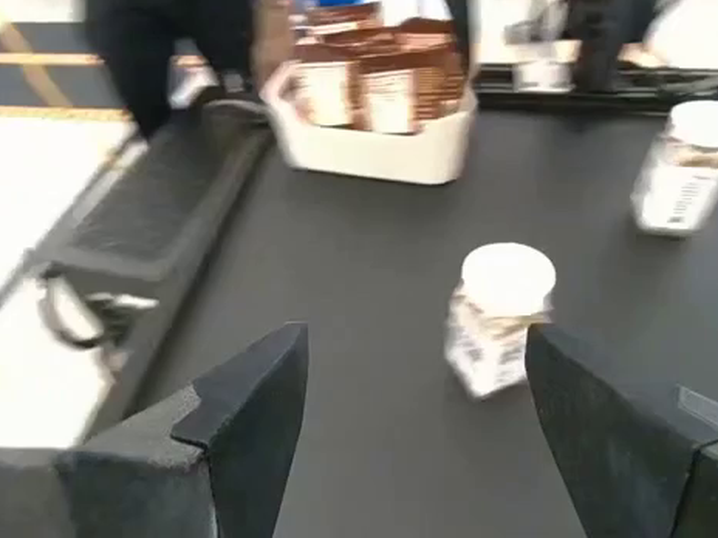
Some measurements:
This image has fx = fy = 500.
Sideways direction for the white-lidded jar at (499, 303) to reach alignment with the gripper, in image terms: left.
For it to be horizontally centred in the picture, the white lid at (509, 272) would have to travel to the left.
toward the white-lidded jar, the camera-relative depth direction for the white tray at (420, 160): closer
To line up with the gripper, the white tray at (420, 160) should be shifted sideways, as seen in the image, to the left.
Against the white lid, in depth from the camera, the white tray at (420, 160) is farther.
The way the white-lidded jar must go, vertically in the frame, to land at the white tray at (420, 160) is up.
